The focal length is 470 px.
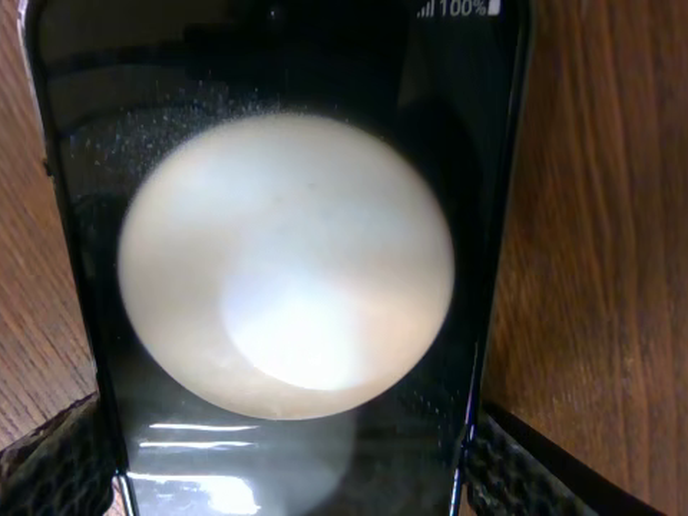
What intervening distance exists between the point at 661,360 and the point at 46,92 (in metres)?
0.129

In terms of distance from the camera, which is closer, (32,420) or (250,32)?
(250,32)

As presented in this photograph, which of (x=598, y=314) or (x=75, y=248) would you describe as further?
(x=598, y=314)

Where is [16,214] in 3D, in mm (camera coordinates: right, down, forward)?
(-60, -8, 79)

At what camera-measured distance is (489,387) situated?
0.103 metres

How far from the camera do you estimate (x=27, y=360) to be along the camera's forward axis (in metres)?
0.089

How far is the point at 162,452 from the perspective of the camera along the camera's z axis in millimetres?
86

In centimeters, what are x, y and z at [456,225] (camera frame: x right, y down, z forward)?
(1.8, -0.5, 7.7)

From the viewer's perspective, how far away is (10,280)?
0.083 metres

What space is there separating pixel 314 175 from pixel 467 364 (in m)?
0.046

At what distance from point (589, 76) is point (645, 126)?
1.5 centimetres

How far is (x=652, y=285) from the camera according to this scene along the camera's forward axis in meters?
0.100

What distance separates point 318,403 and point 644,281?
0.070 metres

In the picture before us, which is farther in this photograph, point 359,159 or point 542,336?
point 542,336

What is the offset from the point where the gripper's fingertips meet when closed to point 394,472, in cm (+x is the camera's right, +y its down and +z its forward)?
(2.0, 1.0, 0.0)

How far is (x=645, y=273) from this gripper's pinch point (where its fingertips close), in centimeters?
7.7

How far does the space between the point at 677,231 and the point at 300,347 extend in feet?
0.253

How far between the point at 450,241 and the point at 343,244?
1.8 cm

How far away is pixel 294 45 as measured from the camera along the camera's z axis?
0.216ft

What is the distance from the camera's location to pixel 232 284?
0.072 meters

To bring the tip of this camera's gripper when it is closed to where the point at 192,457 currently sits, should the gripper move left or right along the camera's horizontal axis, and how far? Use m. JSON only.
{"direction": "left", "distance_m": 0.019}

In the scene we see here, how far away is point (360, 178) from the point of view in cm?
7.0

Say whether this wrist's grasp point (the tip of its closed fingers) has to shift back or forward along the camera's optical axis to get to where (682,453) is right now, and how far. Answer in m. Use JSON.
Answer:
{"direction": "forward", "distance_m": 0.022}

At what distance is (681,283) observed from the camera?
0.100 metres

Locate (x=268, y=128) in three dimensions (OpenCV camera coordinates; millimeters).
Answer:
(-11, -19, 68)
